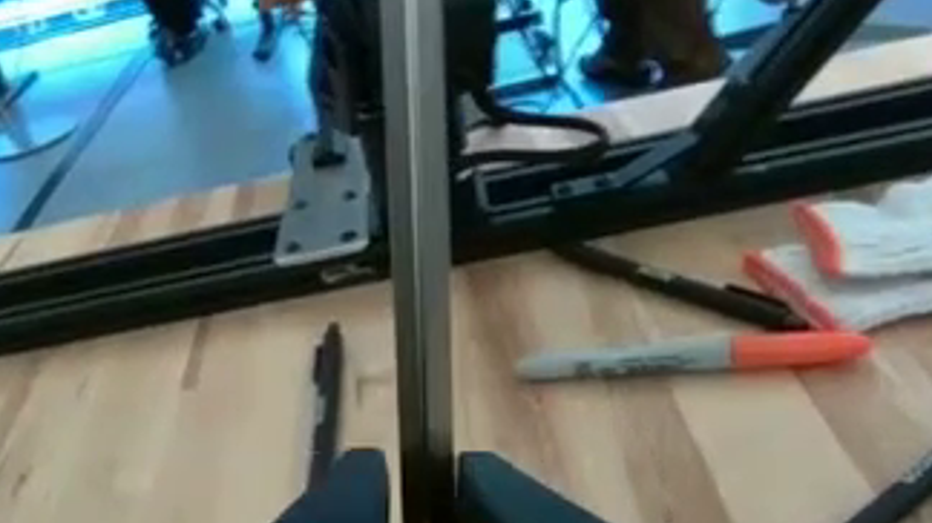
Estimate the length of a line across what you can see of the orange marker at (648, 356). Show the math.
True size ≈ 13.3 cm
Endpoints: (518, 364), (869, 345)
Size in the image = √((869 - 518)² + (364 - 345)²) = 352 px
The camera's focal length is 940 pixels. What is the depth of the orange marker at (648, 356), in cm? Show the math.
Distance = focal length × true size / size in the image = 940 × 13.3 / 352 = 35.5 cm
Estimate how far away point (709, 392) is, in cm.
36.4
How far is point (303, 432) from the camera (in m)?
0.405
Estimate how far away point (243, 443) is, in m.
0.407
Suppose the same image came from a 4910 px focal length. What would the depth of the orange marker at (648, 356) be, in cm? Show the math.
Distance = focal length × true size / size in the image = 4910 × 13.3 / 352 = 185.5 cm
